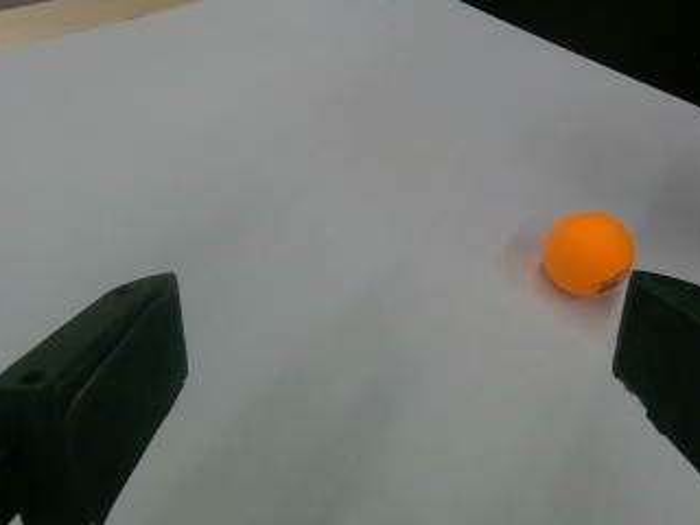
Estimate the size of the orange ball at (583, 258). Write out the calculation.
Physical span ≈ 3.7 cm
Endpoints: (558, 284), (618, 224)
Span in pixels = √((618 − 558)² + (284 − 224)²) = 85 px
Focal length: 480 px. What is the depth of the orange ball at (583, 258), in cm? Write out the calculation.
Distance = focal length × physical span / span in pixels = 480 × 3.7 / 85 = 20.9 cm
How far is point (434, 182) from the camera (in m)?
0.28
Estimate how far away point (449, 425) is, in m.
0.19
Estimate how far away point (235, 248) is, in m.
0.23
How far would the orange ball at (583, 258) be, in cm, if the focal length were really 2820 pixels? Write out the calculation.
Distance = focal length × physical span / span in pixels = 2820 × 3.7 / 85 = 122.8 cm
